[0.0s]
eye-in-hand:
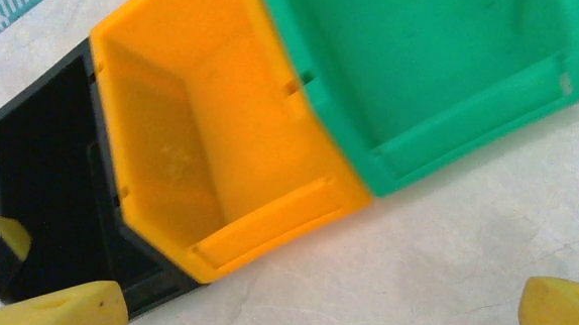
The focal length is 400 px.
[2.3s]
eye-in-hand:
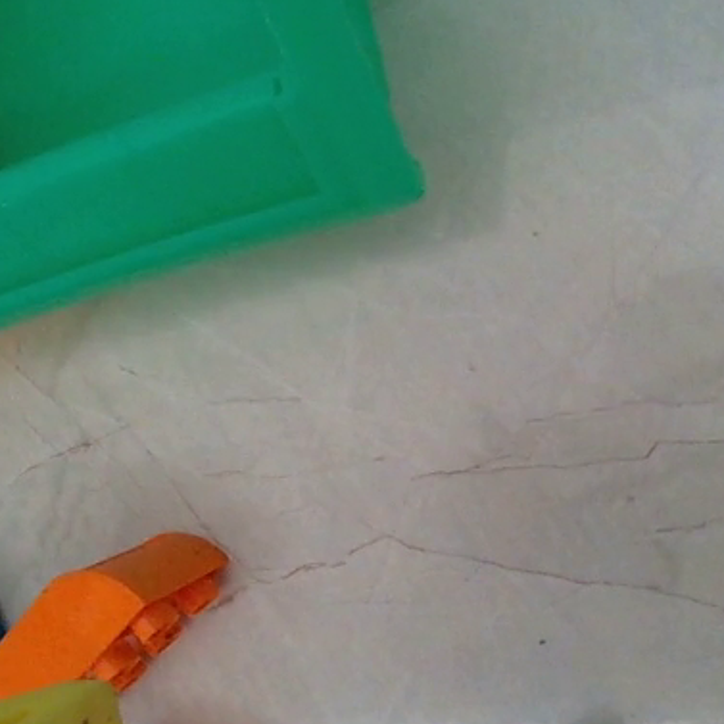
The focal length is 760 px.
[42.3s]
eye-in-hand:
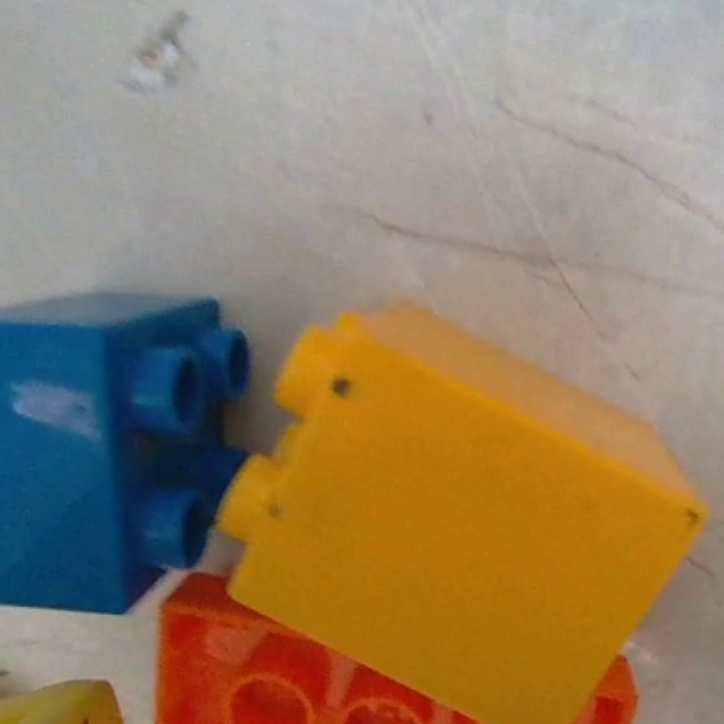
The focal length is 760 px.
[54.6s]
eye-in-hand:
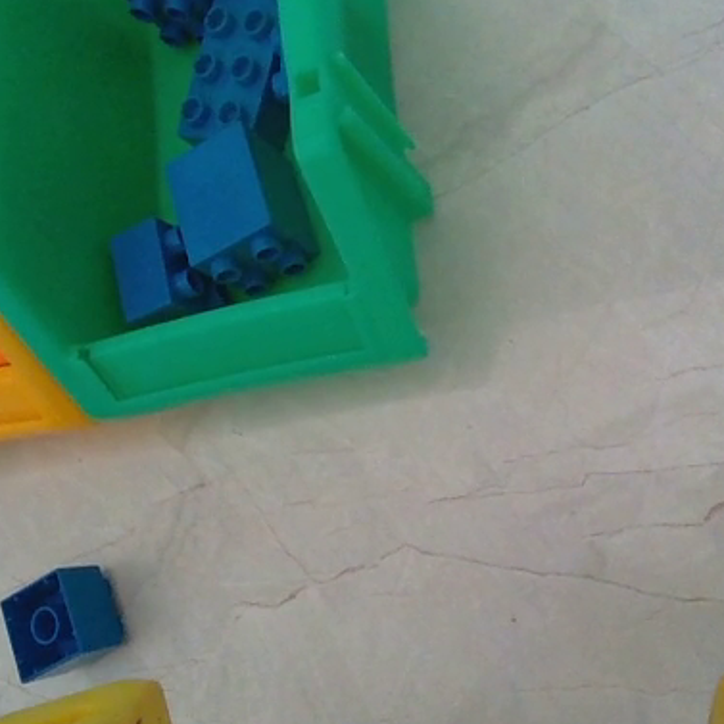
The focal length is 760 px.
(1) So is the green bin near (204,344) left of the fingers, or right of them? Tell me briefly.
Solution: Left for the green bin near (204,344).
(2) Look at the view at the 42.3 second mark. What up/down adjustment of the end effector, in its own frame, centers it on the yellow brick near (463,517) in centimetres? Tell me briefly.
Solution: Approximately 3.2 cm up.
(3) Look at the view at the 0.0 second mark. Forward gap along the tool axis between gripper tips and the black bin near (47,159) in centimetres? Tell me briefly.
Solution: Around 20.8 cm forward.
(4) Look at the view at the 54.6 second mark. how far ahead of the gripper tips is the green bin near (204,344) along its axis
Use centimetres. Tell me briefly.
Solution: Approx. 14.4 cm.
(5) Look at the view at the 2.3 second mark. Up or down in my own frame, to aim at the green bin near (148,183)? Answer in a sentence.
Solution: The gripper should go up.
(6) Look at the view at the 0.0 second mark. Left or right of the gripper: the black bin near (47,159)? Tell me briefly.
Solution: Looks like left.
